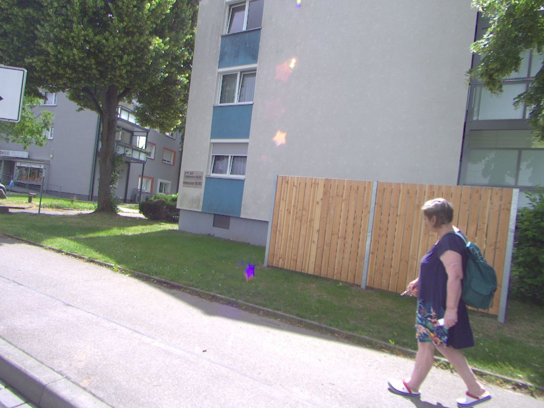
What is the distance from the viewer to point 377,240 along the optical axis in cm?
637

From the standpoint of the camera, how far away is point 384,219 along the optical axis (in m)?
6.34

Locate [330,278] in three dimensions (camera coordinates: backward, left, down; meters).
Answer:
(-6.69, -1.13, 1.39)

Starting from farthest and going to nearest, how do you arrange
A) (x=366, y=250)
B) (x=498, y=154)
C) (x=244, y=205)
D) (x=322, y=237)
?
(x=244, y=205) > (x=498, y=154) > (x=322, y=237) > (x=366, y=250)

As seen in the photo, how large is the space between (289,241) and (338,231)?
1.07 meters

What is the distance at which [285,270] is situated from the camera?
24.0ft

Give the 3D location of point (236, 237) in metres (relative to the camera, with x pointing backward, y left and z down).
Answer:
(-12.35, 1.28, 1.19)

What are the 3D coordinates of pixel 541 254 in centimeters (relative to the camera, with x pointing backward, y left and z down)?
(-629, -471, 86)

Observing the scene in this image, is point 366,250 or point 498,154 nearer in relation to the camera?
point 366,250

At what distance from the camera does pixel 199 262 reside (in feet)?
23.2

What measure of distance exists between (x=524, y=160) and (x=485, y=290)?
780cm

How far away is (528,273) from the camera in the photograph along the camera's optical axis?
659cm

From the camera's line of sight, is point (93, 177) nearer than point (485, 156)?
No

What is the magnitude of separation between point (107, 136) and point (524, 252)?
15.1 m

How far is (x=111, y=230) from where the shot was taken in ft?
35.9

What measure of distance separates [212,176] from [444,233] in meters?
10.9

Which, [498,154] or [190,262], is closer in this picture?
[190,262]

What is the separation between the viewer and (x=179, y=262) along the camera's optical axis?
693 cm

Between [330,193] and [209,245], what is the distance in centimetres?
416

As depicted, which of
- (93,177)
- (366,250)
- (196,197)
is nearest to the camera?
(366,250)

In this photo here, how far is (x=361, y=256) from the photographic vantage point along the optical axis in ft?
21.3

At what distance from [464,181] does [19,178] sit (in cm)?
3054

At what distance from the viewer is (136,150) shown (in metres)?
28.4
